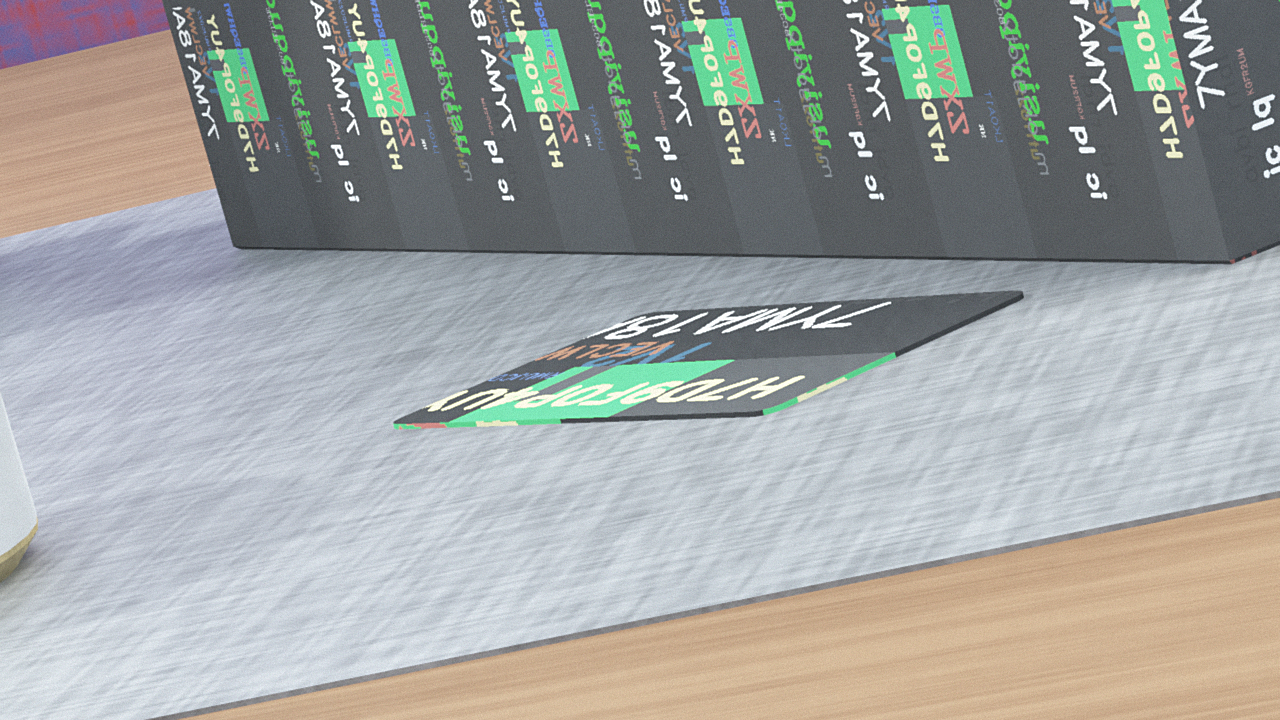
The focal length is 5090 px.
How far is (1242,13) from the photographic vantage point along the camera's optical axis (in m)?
0.71

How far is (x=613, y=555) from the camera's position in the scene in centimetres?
63.7

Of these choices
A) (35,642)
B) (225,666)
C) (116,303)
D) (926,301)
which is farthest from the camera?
(116,303)

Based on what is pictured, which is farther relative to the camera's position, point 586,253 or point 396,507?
point 586,253

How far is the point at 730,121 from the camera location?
811 millimetres

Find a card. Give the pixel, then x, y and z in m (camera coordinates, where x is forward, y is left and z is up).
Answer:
(709, 362), at (0.739, -0.010, 0.000)

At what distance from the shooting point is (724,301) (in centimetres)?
78.9

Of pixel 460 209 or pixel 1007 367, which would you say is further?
pixel 460 209

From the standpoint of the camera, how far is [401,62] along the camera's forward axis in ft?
2.95

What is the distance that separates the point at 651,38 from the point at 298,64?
0.421ft

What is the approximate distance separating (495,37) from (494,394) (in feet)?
0.41

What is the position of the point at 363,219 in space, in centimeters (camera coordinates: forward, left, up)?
(93.3, 5.1, 2.6)

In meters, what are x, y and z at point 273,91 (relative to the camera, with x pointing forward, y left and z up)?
(0.947, 0.068, 0.050)

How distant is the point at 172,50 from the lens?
139.4 cm

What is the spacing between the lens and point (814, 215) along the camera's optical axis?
799 mm

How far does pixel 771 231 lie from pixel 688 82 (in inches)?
1.11

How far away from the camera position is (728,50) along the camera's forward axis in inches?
31.68

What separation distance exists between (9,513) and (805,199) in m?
0.15
